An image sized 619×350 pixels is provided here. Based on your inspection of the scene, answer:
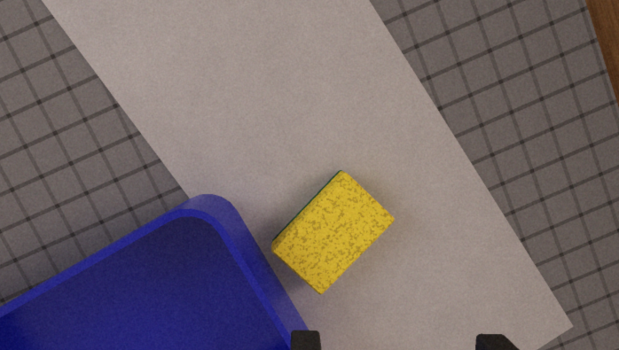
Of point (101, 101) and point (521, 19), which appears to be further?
point (521, 19)

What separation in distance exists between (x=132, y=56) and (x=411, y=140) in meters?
0.237

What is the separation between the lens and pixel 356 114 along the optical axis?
0.275 metres

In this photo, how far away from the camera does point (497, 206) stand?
295 millimetres

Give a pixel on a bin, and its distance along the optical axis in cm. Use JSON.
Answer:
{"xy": [137, 315], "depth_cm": 27.7}

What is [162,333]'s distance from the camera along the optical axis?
0.921 feet

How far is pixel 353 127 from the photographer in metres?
0.277

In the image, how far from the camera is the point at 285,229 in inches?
10.74

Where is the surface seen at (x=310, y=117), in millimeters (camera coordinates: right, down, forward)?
(1, -48, 273)

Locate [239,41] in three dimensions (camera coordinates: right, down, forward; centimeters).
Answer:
(-5.6, -10.7, 26.1)

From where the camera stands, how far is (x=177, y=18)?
0.837 feet

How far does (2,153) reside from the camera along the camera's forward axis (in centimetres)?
25.7

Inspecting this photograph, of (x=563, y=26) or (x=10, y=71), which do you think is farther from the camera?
(x=563, y=26)

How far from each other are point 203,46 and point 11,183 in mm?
196

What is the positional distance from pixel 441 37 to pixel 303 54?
113mm

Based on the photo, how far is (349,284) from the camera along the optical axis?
0.292 meters

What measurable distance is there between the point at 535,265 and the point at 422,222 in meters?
0.110

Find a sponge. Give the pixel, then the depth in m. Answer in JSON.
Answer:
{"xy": [331, 232], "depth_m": 0.259}
